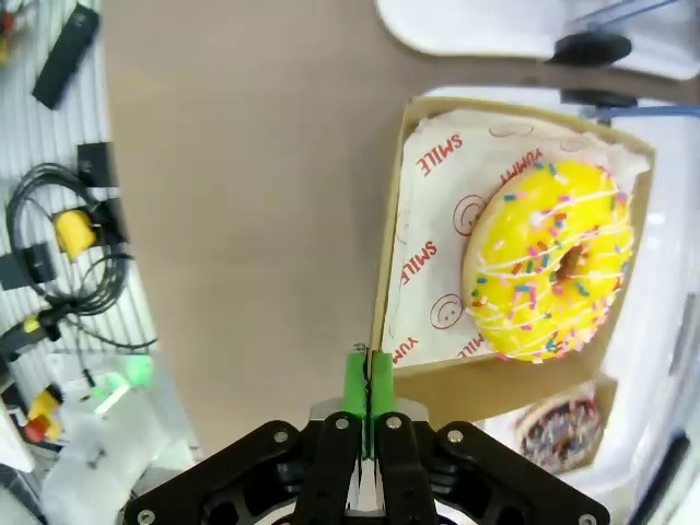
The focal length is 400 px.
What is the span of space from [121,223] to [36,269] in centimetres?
20.2

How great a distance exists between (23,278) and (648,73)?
832 mm

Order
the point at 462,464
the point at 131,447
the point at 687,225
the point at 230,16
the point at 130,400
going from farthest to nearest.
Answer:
the point at 130,400
the point at 131,447
the point at 687,225
the point at 230,16
the point at 462,464

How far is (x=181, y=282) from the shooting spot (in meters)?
0.335

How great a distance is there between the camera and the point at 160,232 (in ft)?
1.050

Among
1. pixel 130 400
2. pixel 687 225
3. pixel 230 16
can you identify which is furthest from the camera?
pixel 130 400

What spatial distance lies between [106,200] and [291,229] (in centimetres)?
30.3

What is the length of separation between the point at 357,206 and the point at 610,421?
371 mm

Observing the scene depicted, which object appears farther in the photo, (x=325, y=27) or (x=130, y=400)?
(x=130, y=400)

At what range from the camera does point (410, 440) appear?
9.3 centimetres

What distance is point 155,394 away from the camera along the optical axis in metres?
0.548

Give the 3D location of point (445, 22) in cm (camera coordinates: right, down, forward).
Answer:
(6.7, -17.6, 23.8)

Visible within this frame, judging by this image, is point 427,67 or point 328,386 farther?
point 328,386

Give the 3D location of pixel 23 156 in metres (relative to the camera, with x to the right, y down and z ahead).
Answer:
(-0.495, -0.172, 0.435)

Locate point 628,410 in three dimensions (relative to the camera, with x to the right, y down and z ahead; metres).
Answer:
(0.318, 0.160, 0.357)

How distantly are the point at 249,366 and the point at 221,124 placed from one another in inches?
8.63

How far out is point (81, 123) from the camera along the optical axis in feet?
1.390

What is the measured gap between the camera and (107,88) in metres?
0.277

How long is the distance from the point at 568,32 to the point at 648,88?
10.1cm

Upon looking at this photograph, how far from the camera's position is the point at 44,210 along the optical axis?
461mm

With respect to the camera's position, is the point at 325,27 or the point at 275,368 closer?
the point at 325,27

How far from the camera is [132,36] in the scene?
0.861 feet

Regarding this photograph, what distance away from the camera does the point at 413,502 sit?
0.071 m
